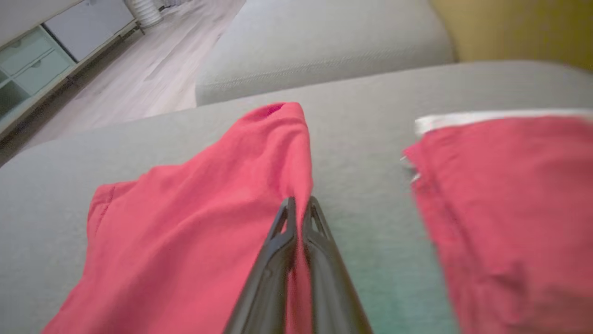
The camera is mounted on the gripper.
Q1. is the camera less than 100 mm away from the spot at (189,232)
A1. Nope

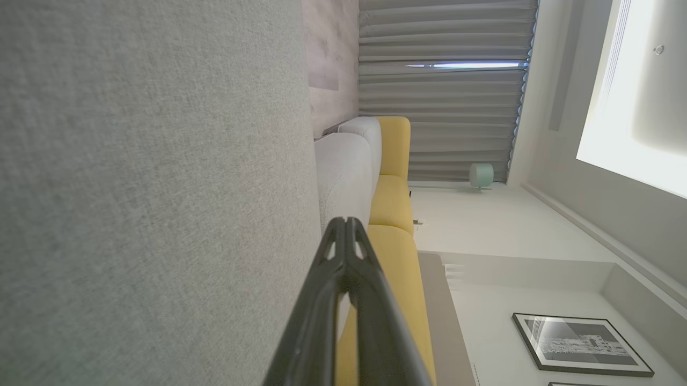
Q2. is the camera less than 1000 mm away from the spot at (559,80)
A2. Nope

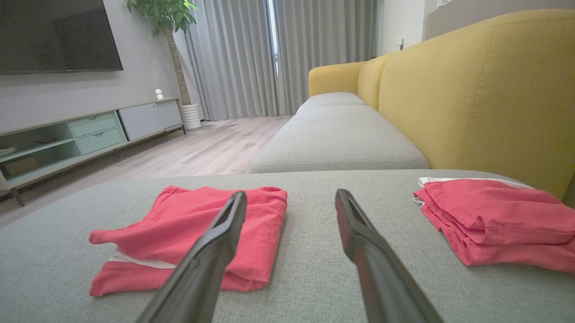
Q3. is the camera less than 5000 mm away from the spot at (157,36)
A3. Yep

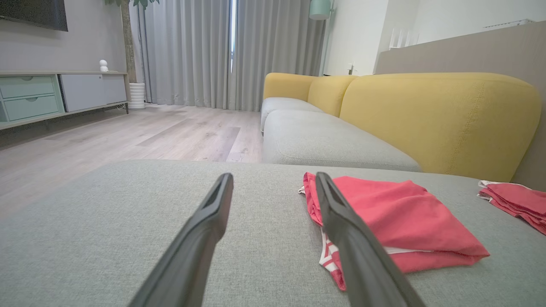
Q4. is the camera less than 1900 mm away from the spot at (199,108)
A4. Nope

